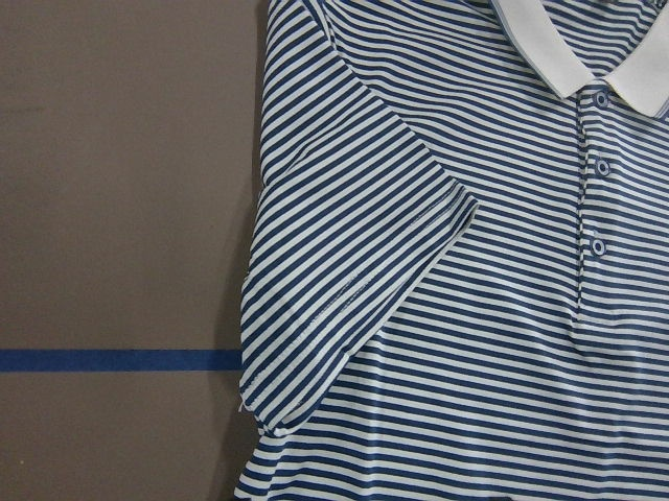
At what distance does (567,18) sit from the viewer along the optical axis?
1.070 ft

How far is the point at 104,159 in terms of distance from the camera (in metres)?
0.240

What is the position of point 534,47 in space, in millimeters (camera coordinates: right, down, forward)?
(126, -130, 307)

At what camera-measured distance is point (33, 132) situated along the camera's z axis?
0.235 m

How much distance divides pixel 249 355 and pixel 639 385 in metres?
0.228

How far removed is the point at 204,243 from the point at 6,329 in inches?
3.70

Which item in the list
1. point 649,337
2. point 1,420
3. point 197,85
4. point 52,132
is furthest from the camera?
point 649,337

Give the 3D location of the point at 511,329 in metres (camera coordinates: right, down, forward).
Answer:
(0.098, 0.042, 0.270)

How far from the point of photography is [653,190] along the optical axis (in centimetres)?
31.5

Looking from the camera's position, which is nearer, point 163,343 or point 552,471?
point 163,343

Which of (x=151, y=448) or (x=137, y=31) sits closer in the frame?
(x=151, y=448)

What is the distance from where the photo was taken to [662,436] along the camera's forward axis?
0.920 feet

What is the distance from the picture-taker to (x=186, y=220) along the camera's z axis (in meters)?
0.245

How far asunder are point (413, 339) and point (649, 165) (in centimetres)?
20.5

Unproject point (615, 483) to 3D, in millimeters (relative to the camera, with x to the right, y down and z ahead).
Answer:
(156, 128, 269)

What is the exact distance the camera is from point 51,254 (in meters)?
0.226

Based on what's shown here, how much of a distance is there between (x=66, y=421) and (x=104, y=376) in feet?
0.078

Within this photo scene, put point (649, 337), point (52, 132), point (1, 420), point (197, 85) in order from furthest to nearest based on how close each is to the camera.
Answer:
1. point (649, 337)
2. point (197, 85)
3. point (52, 132)
4. point (1, 420)

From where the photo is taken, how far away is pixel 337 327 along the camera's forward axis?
239mm

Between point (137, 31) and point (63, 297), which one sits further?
point (137, 31)

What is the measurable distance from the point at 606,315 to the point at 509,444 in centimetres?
9.8

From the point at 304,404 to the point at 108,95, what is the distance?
0.599 ft

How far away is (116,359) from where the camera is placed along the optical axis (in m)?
0.224
